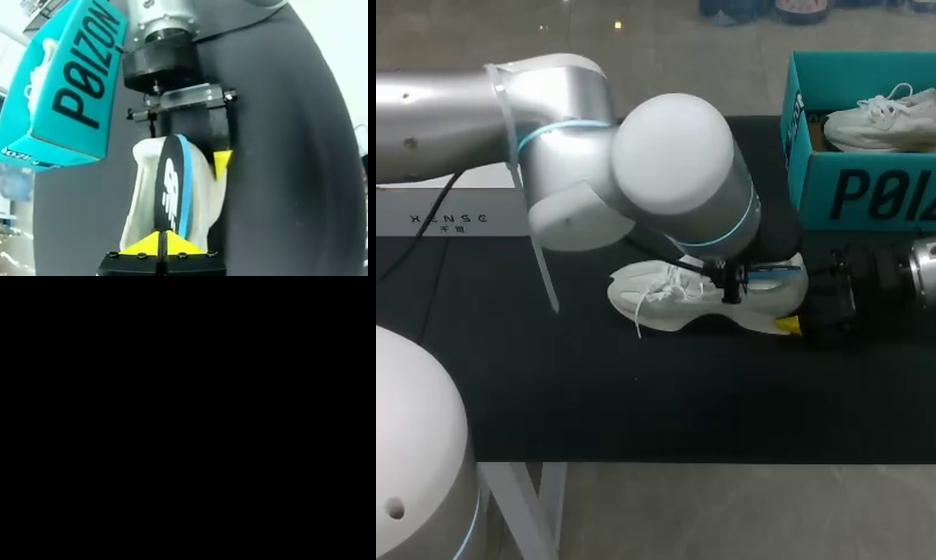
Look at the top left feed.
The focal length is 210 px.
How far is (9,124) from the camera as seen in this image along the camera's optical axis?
1.271 ft

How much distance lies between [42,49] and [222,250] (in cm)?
71.4

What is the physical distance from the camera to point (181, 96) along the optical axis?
0.237 metres

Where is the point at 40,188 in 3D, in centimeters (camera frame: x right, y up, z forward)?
(-38.2, -12.8, 43.6)

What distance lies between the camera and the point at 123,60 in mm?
189

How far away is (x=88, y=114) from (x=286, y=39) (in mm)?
364

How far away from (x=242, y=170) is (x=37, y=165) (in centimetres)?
43.6

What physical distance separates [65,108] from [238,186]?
28.4cm

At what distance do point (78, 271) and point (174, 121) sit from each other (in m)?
0.350

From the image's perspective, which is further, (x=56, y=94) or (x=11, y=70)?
(x=11, y=70)

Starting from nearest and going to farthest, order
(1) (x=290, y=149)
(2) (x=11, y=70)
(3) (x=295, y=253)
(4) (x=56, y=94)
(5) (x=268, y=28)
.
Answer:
(3) (x=295, y=253), (1) (x=290, y=149), (4) (x=56, y=94), (5) (x=268, y=28), (2) (x=11, y=70)

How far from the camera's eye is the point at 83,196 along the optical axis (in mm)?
354

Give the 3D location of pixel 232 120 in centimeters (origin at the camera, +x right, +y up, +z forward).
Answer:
(6.8, 2.5, 28.0)

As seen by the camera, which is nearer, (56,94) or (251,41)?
(56,94)

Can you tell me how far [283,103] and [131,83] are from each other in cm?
19.9

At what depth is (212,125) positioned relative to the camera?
9.21 inches

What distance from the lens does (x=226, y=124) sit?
9.00 inches

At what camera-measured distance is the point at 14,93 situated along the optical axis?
0.406 metres

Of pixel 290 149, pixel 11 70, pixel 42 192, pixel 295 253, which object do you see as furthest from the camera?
pixel 11 70

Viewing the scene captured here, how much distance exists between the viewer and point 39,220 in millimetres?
405

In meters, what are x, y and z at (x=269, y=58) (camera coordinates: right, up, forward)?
(0.136, 0.126, 0.285)

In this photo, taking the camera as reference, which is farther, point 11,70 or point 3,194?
point 11,70

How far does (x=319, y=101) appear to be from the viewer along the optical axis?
0.774 ft
